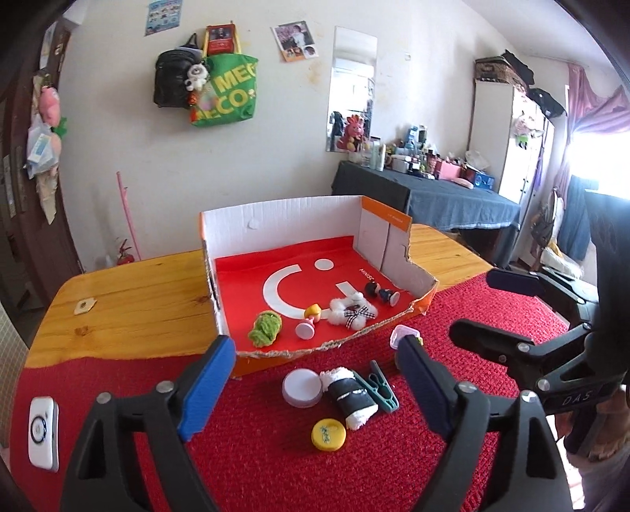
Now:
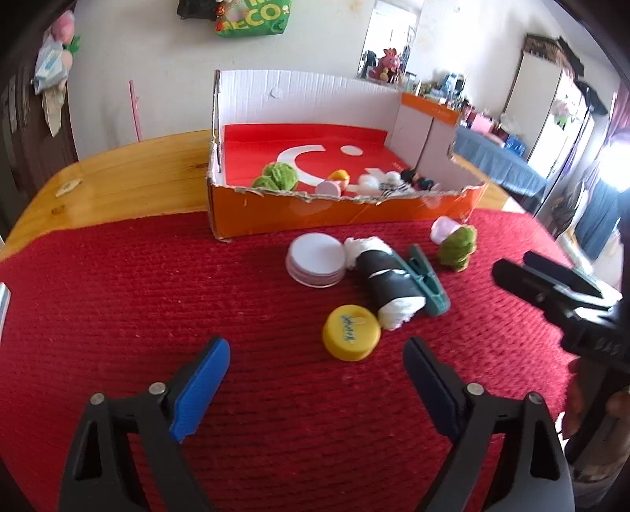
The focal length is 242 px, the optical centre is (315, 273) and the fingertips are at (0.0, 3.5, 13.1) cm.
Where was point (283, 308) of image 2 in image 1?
[284, 424]
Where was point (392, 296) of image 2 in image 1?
[353, 410]
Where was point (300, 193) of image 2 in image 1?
[283, 353]
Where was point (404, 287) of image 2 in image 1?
[361, 402]
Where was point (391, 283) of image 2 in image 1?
[352, 402]
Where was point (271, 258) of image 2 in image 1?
[272, 390]
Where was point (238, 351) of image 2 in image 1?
[261, 453]
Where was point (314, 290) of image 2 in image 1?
[303, 410]
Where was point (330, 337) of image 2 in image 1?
[315, 441]
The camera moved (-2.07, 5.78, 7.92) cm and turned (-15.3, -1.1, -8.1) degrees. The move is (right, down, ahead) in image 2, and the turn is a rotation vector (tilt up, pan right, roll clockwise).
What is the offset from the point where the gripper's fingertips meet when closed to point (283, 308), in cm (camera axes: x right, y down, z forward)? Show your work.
Match in image 1: (284, 424)
Lens distortion: too large to triangulate
Estimated depth ≈ 13.8 cm
Right of the camera = (x - centre x) * depth / focal length = (283 - 315) * 13.8 / 242 = -1.8 cm
Down from the camera = (y - centre y) * depth / focal length = (308 - 273) * 13.8 / 242 = 2.0 cm
Offset = (right, down, depth) - fingertips = (-1.8, 2.0, 13.8) - (0.0, 3.5, 13.1) = (-1.8, -1.5, 0.7) cm
Is that point where the fingertips would close? maybe
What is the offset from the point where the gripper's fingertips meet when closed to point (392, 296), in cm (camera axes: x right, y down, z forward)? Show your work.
Match in image 1: (353, 410)
Lens distortion: large, but it has little effect on this depth
Corrected for the turn = (353, 410) rotated by (15.3, 1.1, 8.1) degrees = (340, 338)
Parallax in x = 340 - 392 = -52 px
Pixels from centre = 340 - 315 = 25 px
Depth = (focal length * move right - pixels from centre * move ahead) / parallax = (242 * (-2.07) - 25 * 7.92) / (-52) = (-500.94 - 198) / (-52) = -698.94 / (-52) = 13.4 cm
Right of the camera ≈ 4.5 cm
Down from the camera ≈ 1.3 cm
Offset = (right, down, depth) - fingertips = (4.5, 1.3, 13.4) - (0.0, 3.5, 13.1) = (4.5, -2.2, 0.3) cm
Is that point where the fingertips would close? no
